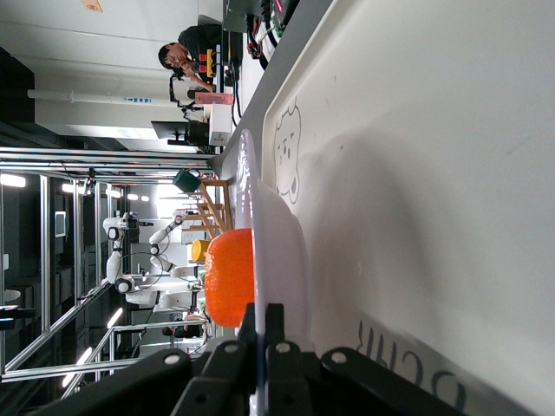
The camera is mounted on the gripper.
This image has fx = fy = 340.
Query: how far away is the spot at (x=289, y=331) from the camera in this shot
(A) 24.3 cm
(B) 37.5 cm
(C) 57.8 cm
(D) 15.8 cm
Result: (D)
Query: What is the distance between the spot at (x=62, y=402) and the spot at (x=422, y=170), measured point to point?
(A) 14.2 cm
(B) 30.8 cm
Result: (A)
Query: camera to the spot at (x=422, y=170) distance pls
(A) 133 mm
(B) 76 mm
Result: (A)
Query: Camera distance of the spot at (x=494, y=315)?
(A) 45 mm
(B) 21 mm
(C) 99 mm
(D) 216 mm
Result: (C)
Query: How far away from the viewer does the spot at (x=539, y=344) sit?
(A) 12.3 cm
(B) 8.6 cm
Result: (B)
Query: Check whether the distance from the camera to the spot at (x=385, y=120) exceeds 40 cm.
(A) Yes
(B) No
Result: (B)
